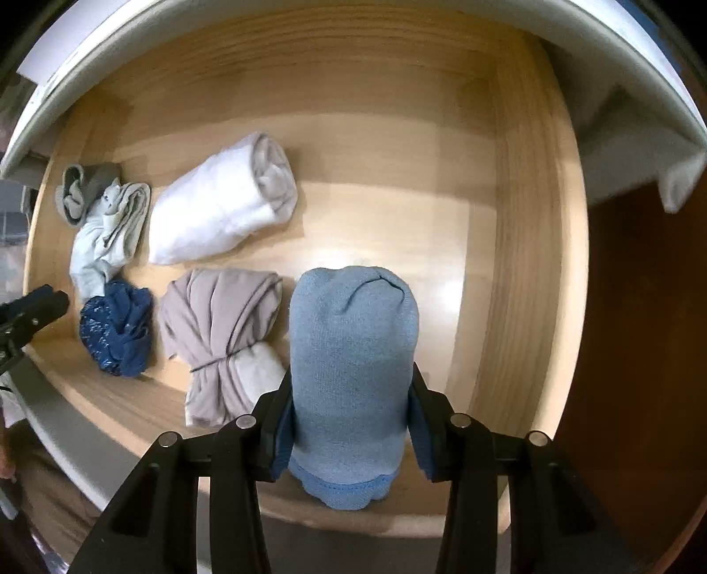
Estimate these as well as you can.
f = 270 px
left or right: which way must the white roll at pixel (x=244, y=190) shift to be centred horizontally in the frame?
=> Right
Is the width of the light blue towelling roll at pixel (x=352, y=317) smaller than 6 cm? Answer yes or no.
=> Yes
Reply with right or left: which side of the white roll at pixel (x=244, y=190) is the light blue towelling roll at pixel (x=352, y=317) on in the image?
=> Right
The light blue towelling roll at pixel (x=352, y=317) doesn't move, so does the white roll at pixel (x=244, y=190) have to travel farther from the camera or closer to the camera to get to it?
=> Closer
Which direction on screen, down or up, brings the light blue towelling roll at pixel (x=352, y=317) to the white roll at pixel (x=244, y=190)?
=> Up
